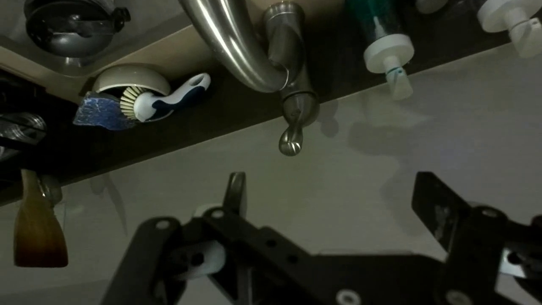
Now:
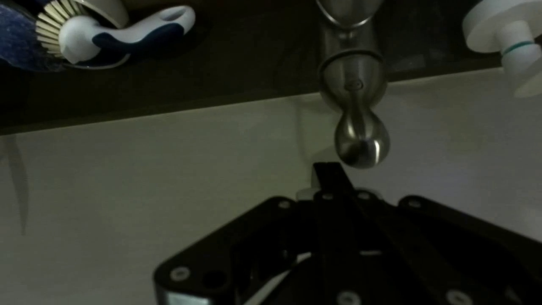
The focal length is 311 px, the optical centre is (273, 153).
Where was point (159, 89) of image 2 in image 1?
[195, 126]
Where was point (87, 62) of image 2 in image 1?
[149, 119]
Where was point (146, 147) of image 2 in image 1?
[192, 166]
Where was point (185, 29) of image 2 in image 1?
[205, 88]
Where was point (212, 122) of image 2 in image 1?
[232, 142]
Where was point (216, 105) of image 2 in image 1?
[233, 131]
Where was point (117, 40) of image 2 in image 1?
[166, 103]
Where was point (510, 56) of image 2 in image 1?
[388, 76]
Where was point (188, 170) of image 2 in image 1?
[221, 177]
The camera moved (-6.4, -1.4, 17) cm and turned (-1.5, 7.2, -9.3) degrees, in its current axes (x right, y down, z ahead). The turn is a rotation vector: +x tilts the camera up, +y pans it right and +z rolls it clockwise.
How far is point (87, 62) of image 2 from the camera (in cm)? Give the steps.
Match in image 1: (149, 119)
Lens distortion: small
Corrected for the turn = (149, 119) rotated by (1.5, -7.2, 9.3) degrees = (109, 84)
Shift in x = 109 − 87 = 22 px
Pixels from centre = 109 − 273 = -164 px
Depth = (focal length × move right − pixels from centre × move ahead) ÷ shift = (311 × (-6.4) − (-164) × 17) ÷ 22 = (-1990.4 − (-2788)) ÷ 22 = 797.6 ÷ 22 = 36.3 cm
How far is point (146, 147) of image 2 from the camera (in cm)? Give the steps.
Match in image 1: (192, 166)
Lens distortion: small
Corrected for the turn = (192, 166) rotated by (1.5, -7.2, 9.3) degrees = (148, 141)
Shift in y = 141 − 147 = -6 px, too small to triangulate
Estimated depth ≈ 38.2 cm
